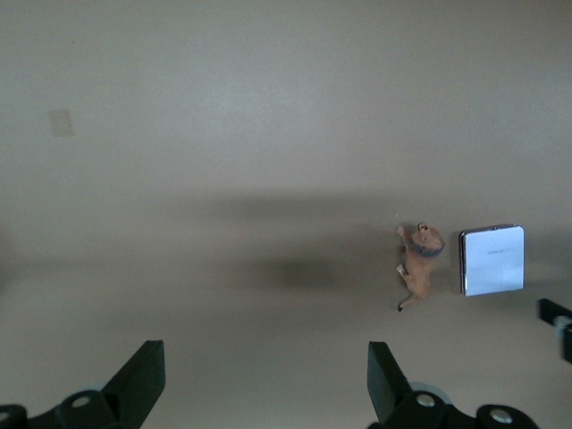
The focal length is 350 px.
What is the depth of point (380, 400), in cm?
12.9
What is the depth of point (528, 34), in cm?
39.2
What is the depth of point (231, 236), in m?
0.423
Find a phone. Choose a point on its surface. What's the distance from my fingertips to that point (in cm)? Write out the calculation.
Where the fingertips would meet: pixel (267, 349), depth ≈ 16.4 cm
Phone: pixel (492, 250), depth ≈ 43.3 cm
Forward = object depth − fingertip depth = 43.3 − 16.4 = 26.9 cm
Right of the fingertips ≈ 26.6 cm
Down from the fingertips ≈ -2.2 cm
Total distance = √(forward² + right² + down²) = √(26.9² + 26.6² + (-2.2)²) = 37.9 cm
